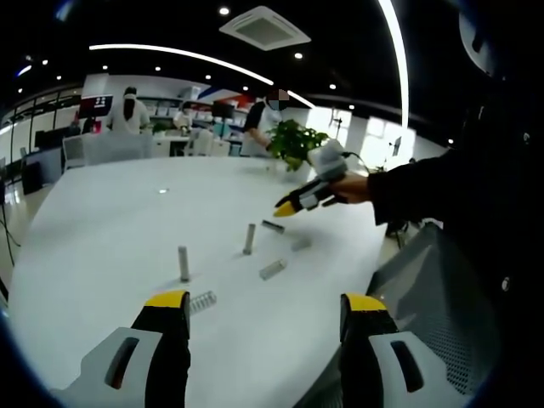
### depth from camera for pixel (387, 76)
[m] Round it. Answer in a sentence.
Pixel (387, 76) is at a depth of 2.3 metres.

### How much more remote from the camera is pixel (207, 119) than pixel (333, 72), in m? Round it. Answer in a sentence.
The depth gap between pixel (333, 72) and the farther pixel (207, 119) is 1.4 metres.

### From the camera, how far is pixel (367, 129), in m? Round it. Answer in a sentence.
Pixel (367, 129) appears at a camera distance of 4.2 metres.

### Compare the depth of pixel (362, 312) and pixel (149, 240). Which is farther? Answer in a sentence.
Measured from the camera, the farther of pixel (362, 312) and pixel (149, 240) is pixel (149, 240).

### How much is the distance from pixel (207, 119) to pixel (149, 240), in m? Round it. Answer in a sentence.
Going straight from pixel (207, 119) to pixel (149, 240) covers 5.2 metres.

